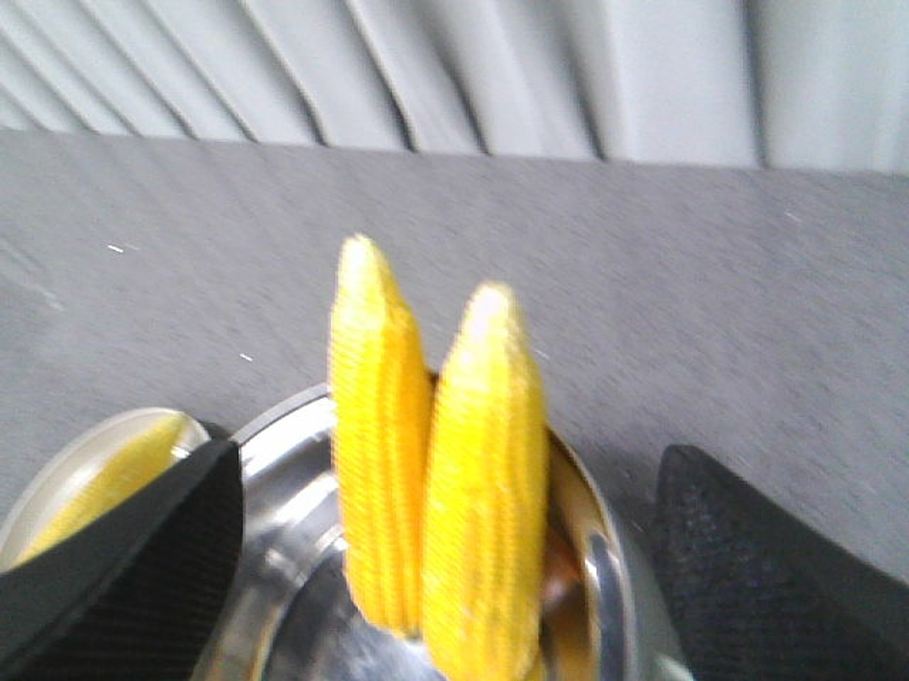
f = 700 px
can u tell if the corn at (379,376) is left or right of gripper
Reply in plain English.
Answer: Relative to the gripper, the corn at (379,376) is on the left.
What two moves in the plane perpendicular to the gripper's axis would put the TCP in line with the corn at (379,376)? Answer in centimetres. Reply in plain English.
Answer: Aligning the claw with the corn at (379,376) in the tool frame takes 2.9 centimetres left and 5.6 centimetres down.
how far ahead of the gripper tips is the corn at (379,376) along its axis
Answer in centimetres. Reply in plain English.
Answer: The forward distance from the fingertips along the tool axis to the corn at (379,376) is 16.4 centimetres.
